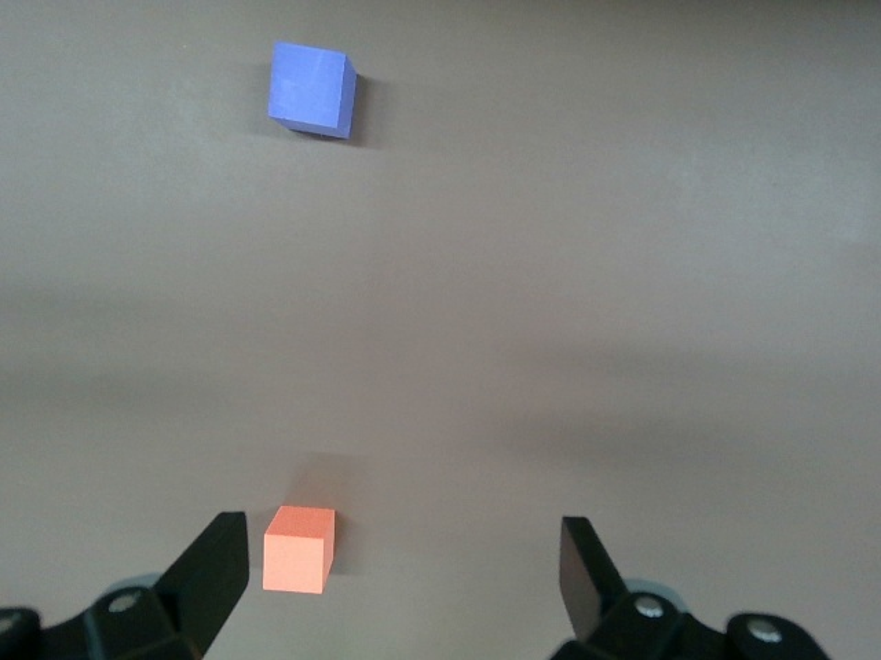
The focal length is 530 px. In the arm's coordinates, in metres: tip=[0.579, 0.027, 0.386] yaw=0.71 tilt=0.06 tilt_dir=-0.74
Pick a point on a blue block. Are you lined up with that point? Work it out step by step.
Blue block: pixel (313, 79)
Where the gripper would land: (426, 323)
Offset right in the picture ≈ -0.089 m
Offset up in the picture ≈ 0.219 m
Picture right, in the arm's axes = (cos(yaw), sin(yaw)) = (cos(0.71), sin(0.71)) = (0.758, 0.652)
Picture up, in the arm's axes = (-sin(yaw), cos(yaw)) = (-0.652, 0.758)
Move = offset right × picture right + offset up × picture up = -0.089 × (0.758, 0.652) + 0.219 × (-0.652, 0.758) = (-0.210, 0.108) m
New position = tip + move = (0.579, 0.027) + (-0.210, 0.108) = (0.369, 0.135) m
Length of the move = √((-0.210)² + 0.108²) = 0.236 m
Lined up (within 0.02 m)? 0.236 ≥ 0.02, so no
